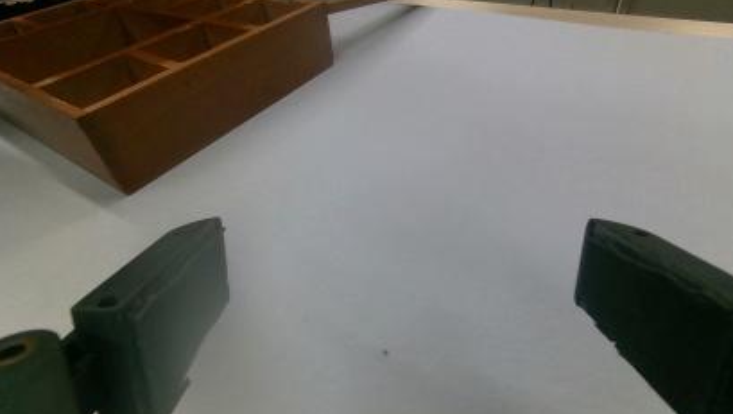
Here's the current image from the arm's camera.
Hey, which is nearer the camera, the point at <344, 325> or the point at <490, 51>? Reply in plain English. Comparing how far the point at <344, 325> and the point at <490, 51> are from the camera, the nearer is the point at <344, 325>.
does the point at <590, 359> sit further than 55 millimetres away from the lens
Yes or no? yes
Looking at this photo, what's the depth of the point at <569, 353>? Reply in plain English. The point at <569, 353> lies at roughly 133 millimetres from the camera.
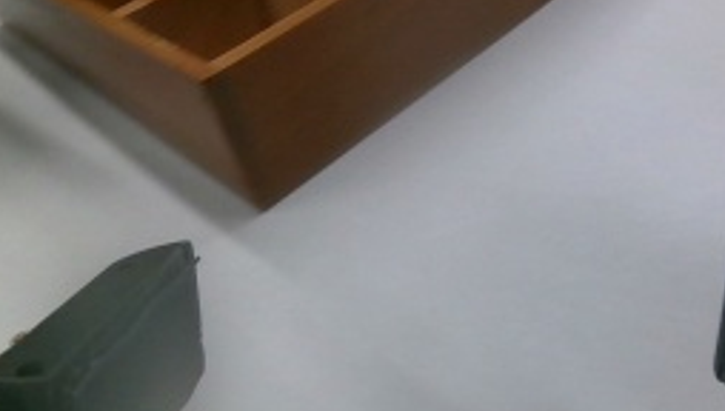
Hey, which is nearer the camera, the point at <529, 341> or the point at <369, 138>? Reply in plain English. Comparing how far the point at <529, 341> and the point at <369, 138> are from the camera, the nearer is the point at <529, 341>.
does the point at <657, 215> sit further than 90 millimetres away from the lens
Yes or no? yes
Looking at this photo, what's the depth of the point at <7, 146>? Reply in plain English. The point at <7, 146> lies at roughly 272 millimetres from the camera.
